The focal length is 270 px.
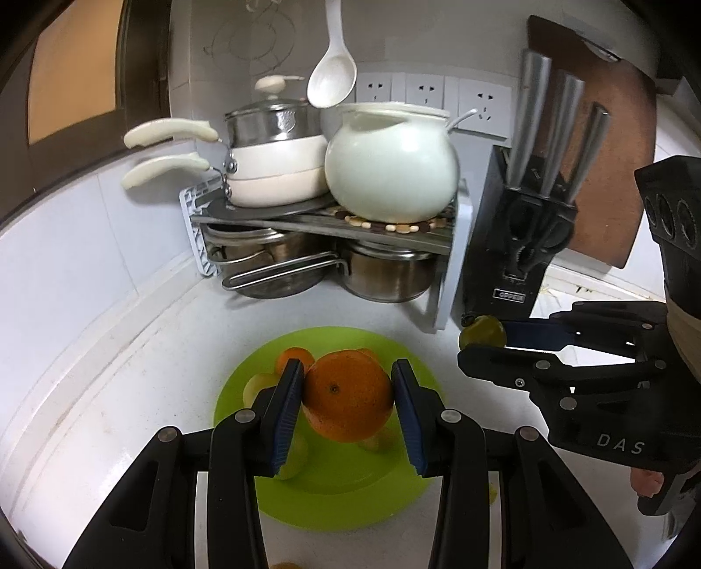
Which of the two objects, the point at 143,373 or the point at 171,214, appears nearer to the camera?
the point at 143,373

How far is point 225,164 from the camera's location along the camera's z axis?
321mm

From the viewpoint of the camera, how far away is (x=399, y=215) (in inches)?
10.41

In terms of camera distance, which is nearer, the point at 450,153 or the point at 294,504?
the point at 294,504

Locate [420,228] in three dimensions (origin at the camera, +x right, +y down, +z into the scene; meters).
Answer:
(0.080, -0.074, 0.279)

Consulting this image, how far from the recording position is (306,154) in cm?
30.6

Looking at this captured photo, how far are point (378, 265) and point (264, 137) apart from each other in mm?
224

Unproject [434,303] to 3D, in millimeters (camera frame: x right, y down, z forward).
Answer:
(127, 9, 381)

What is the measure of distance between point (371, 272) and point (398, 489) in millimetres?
260

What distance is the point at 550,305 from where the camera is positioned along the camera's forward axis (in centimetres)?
37.0

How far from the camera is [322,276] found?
42.2 centimetres

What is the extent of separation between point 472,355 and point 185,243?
1.492 feet

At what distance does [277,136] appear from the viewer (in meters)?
0.29

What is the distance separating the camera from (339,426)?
9.9 cm

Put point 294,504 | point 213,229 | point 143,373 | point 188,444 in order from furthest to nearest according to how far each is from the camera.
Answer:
point 213,229, point 143,373, point 294,504, point 188,444

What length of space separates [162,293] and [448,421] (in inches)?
17.19

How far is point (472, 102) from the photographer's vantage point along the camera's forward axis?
0.982ft

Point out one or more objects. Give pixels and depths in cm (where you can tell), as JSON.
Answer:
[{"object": "green plate", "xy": [346, 486], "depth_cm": 18.1}, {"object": "white pot", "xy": [390, 166], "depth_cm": 22.7}, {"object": "rack", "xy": [443, 272]}, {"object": "black knife block", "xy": [485, 273], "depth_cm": 28.2}, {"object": "cutting board", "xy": [614, 131]}]
